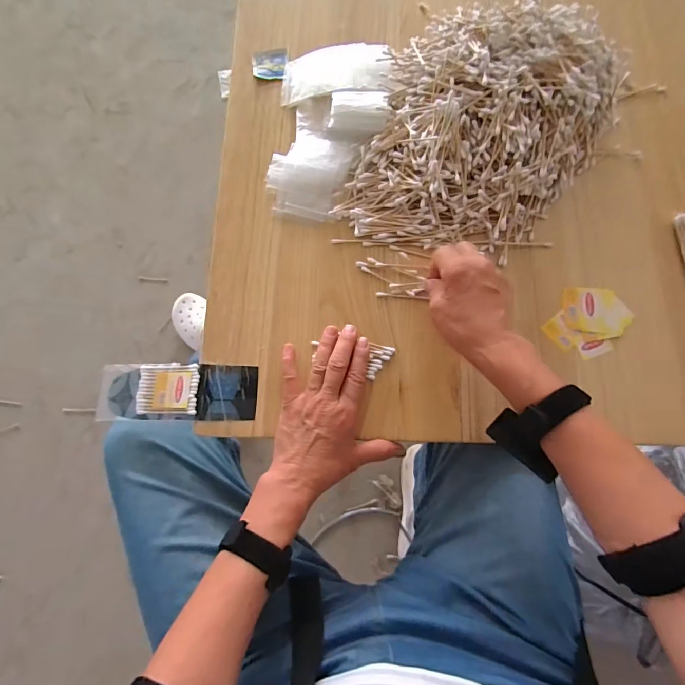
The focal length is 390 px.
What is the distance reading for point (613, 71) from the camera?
1.567 feet

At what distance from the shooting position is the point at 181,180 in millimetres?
1121

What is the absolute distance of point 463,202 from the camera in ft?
1.531

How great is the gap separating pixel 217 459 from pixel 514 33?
631mm

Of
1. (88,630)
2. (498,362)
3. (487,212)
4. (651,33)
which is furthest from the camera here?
(88,630)

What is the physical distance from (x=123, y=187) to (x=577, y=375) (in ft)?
3.931

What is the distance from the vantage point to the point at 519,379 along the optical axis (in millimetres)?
323

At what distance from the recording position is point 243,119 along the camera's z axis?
1.719ft

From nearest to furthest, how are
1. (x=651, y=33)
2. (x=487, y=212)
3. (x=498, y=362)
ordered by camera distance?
(x=498, y=362) < (x=487, y=212) < (x=651, y=33)

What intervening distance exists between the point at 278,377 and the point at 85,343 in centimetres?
74.2

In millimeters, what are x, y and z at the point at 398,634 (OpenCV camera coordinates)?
(51, 268, 361)

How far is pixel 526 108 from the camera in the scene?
1.520 ft

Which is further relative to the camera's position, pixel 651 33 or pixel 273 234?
pixel 651 33

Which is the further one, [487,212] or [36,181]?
[36,181]

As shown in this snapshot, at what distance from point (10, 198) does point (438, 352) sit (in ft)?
4.222

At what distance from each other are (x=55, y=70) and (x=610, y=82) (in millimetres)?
1464

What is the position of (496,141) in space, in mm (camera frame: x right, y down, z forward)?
(178, -232, 454)

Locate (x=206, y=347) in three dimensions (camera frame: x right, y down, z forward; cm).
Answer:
(-15.7, 0.6, 45.3)

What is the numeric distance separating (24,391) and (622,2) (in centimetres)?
143.4

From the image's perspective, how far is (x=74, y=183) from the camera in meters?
1.108

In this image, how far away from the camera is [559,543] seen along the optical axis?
40.3cm

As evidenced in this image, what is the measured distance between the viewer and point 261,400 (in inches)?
17.30

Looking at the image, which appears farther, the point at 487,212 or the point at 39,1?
the point at 39,1
